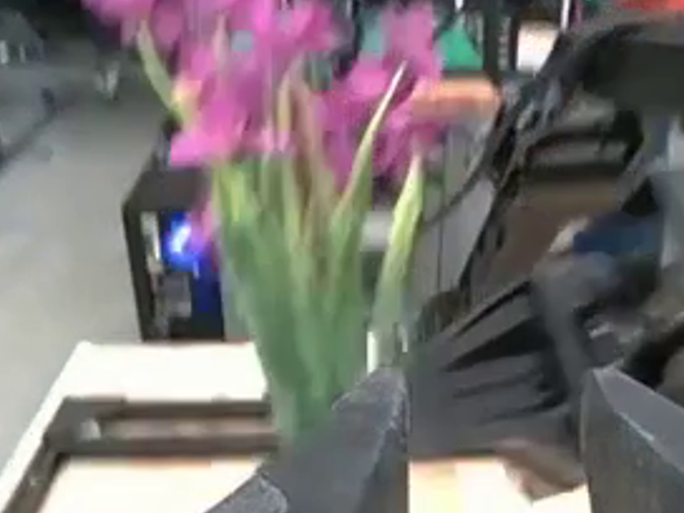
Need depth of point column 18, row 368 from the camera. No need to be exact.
about 231cm
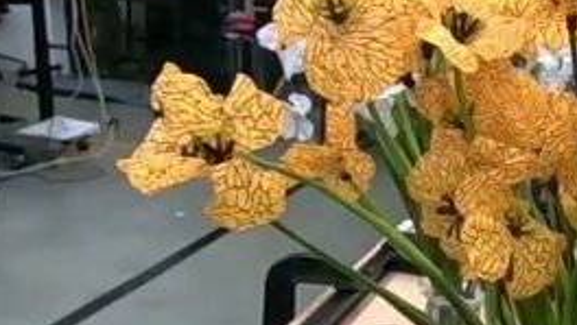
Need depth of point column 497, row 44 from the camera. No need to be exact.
about 16cm
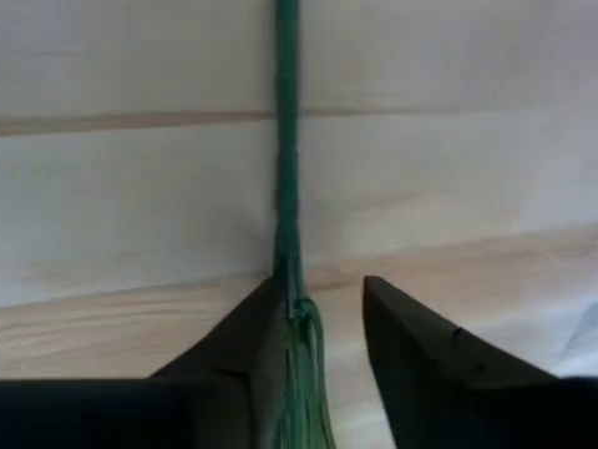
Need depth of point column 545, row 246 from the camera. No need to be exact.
about 16cm
